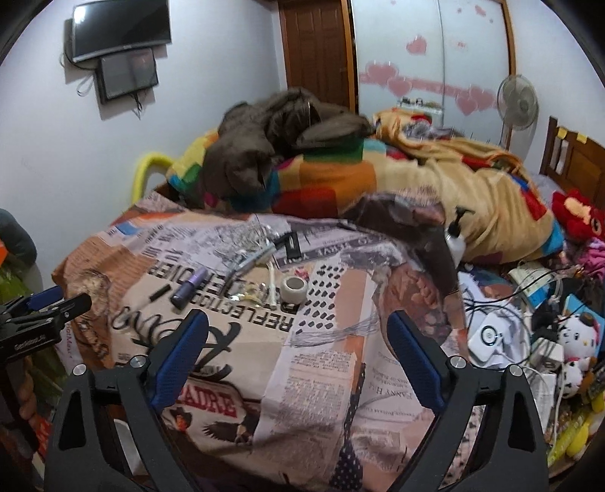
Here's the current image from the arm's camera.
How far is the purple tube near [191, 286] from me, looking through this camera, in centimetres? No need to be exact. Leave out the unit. 35
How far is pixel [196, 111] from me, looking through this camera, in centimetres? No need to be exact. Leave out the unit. 146
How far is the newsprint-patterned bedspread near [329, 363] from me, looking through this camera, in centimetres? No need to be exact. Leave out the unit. 26
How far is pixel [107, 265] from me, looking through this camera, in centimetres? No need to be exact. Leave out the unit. 43
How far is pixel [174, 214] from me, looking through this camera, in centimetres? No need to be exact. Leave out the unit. 61
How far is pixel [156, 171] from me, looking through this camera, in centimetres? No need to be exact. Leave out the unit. 131
